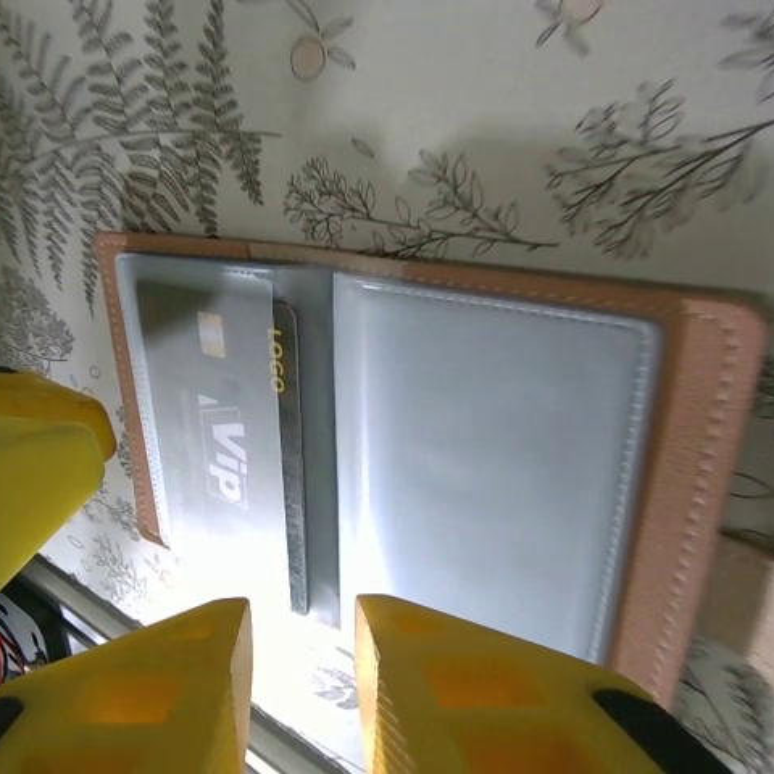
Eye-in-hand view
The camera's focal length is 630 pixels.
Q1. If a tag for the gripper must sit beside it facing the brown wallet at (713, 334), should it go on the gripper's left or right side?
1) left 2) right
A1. 2

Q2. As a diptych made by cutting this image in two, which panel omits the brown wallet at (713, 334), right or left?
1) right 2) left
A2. 2

